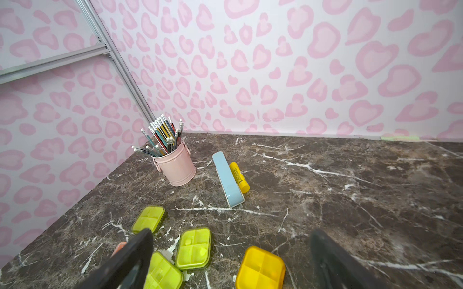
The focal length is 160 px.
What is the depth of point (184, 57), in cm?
59.1
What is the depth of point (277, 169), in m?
0.45
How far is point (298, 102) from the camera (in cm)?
50.9
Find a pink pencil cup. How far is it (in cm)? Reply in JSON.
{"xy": [174, 164], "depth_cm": 45.8}
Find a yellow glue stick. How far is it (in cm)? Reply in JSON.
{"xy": [243, 185], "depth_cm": 40.9}
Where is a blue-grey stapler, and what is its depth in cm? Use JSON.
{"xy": [235, 199], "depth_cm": 37.3}
